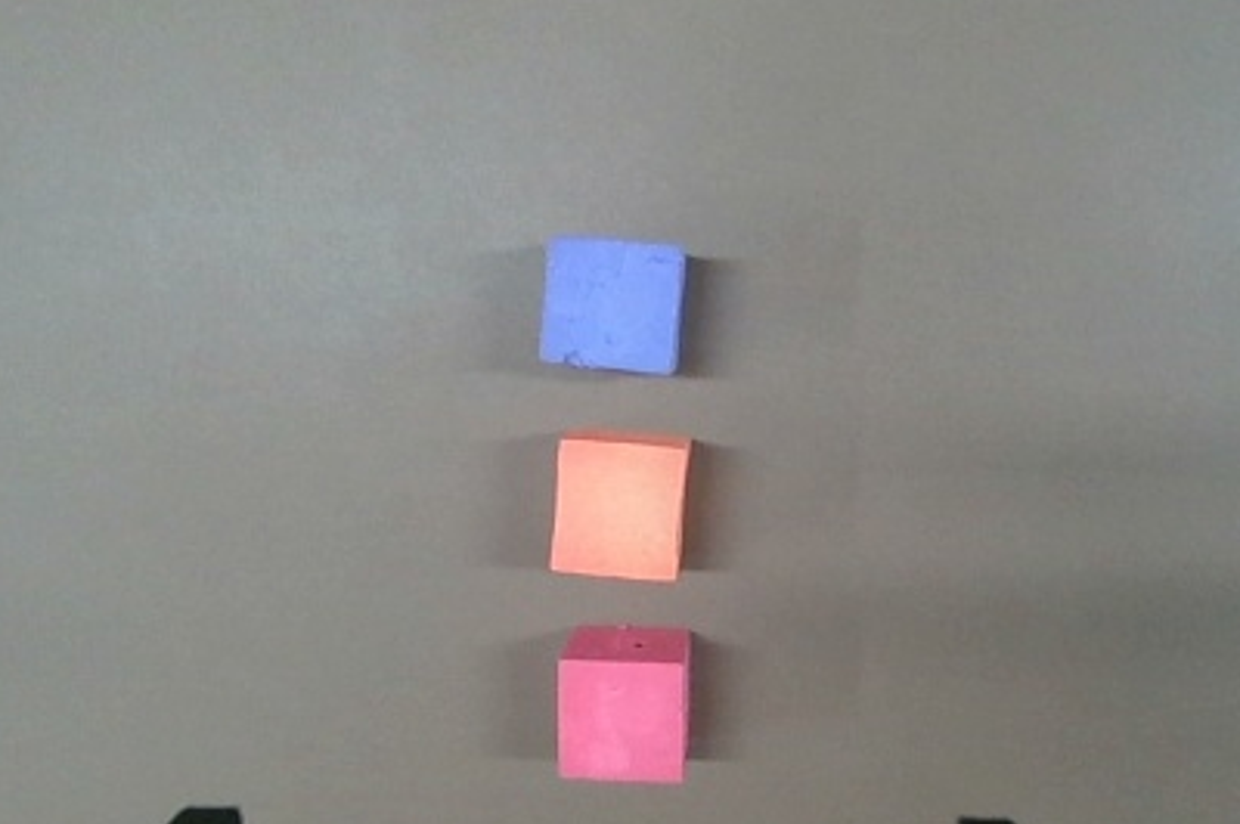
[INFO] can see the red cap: 0
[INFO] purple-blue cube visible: 1
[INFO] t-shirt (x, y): t-shirt not found
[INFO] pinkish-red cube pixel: (627,707)
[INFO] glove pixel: not in the image
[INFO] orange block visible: 1
